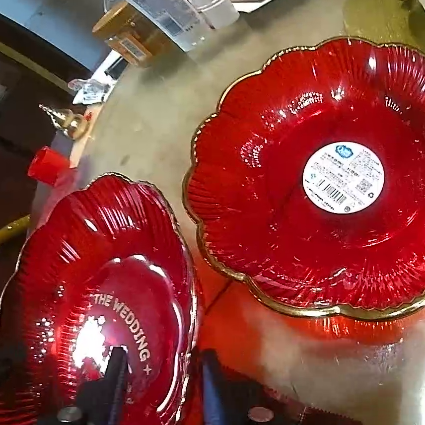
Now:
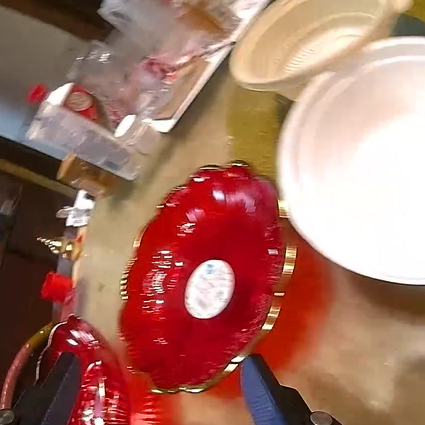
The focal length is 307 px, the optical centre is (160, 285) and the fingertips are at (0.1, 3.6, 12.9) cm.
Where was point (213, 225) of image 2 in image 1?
[357, 100]
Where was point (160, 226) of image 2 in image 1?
[268, 83]
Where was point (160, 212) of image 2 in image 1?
[270, 68]
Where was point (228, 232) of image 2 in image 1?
[381, 114]
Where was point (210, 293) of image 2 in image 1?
[349, 182]
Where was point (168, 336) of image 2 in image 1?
[273, 226]
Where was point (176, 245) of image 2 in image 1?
[293, 109]
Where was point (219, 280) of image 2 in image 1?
[364, 168]
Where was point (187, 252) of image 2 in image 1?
[311, 123]
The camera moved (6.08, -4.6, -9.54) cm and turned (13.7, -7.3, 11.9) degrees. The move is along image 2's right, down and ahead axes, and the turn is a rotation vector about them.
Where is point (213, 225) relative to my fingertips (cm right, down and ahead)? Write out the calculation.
Same point in image 1: (357, 100)
Lens distortion: too large to triangulate
Depth ≈ 22.4 cm
Right of the camera ≈ 4.0 cm
Down from the camera ≈ -4.5 cm
Offset = (right, down, depth) - fingertips = (4.0, -4.5, 22.4) - (0.1, 3.6, 12.9) = (3.9, -8.1, 9.5) cm
Between the fingers? no
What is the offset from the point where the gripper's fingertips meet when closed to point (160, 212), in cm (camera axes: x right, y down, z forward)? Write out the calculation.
Same point in image 1: (270, 68)
Lens distortion: too large to triangulate
Depth ≈ 25.5 cm
Right of the camera = (x - centre x) * depth / focal length = (160 - 160) * 25.5 / 307 = 0.0 cm
Down from the camera = (y - centre y) * depth / focal length = (212 - 285) * 25.5 / 307 = -6.1 cm
Offset = (right, down, depth) - fingertips = (0.0, -6.1, 25.5) - (0.1, 3.6, 12.9) = (-0.1, -9.7, 12.6) cm
Between the fingers? no
